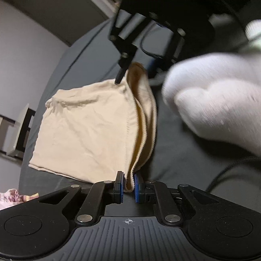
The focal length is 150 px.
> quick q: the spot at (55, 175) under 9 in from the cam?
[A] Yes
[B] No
B
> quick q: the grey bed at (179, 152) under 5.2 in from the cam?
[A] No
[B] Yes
A
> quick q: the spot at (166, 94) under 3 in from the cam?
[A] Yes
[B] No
B
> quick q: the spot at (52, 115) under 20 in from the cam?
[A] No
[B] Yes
B
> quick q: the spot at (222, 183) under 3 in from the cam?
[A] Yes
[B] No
B
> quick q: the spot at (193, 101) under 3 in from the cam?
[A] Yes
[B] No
B
